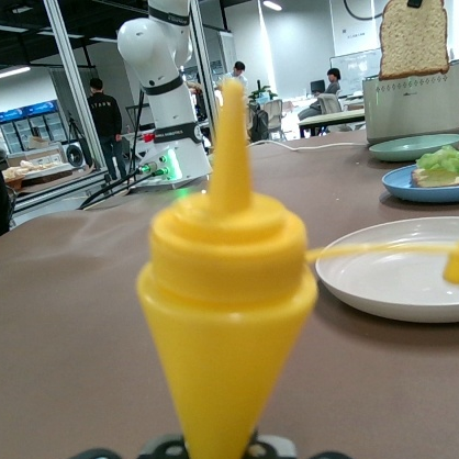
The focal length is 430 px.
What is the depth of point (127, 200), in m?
1.01
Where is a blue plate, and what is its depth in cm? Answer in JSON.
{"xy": [440, 192], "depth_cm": 55.8}
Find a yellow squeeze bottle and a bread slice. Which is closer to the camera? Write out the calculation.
Yellow squeeze bottle: at (227, 288), depth ≈ 9.1 cm
Bread slice: at (423, 178), depth ≈ 62.2 cm
Depths: 9.1 < 62.2
Answer: yellow squeeze bottle
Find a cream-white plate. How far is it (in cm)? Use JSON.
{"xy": [401, 286], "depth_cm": 36.3}
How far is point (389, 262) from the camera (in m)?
0.41
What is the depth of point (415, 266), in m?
0.40
